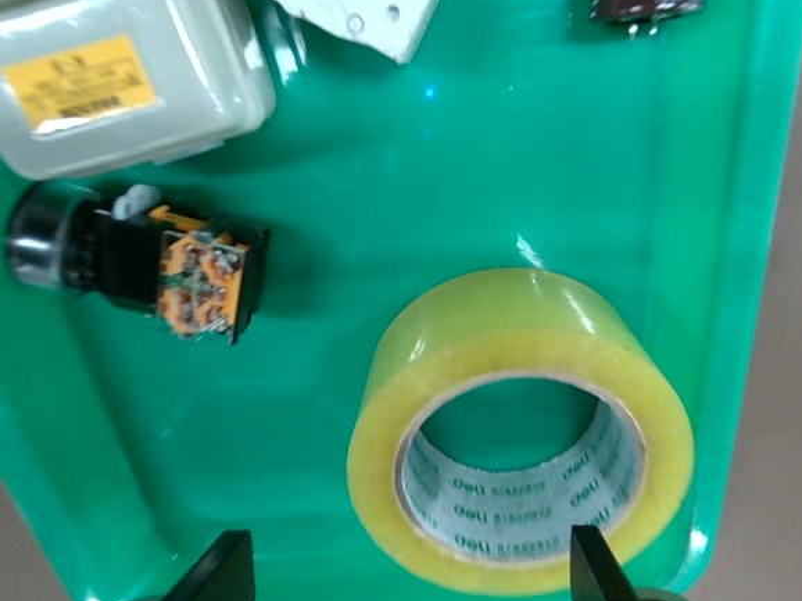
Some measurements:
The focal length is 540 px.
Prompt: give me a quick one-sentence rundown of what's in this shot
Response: A wrist-camera view of a green plastic tray holding a roll of clear yellowish tape, a black-and-orange component with a round black end, a pale grey case with an orange label, and a couple of partly visible parts, with dark gripper tips at the bottom edge.

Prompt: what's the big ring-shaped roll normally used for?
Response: Sealing boxes and packages

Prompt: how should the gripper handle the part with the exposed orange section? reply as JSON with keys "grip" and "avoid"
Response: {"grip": "gently, on the solid black body", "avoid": "pressing on the exposed orange section"}

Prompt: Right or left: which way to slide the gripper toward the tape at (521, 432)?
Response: right

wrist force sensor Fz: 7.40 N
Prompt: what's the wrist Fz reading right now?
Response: The wrist Fz reading is 7.40 N.

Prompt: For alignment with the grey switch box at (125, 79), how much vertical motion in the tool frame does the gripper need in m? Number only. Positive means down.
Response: -0.123

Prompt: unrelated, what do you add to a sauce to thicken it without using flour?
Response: Cornstarch slurry

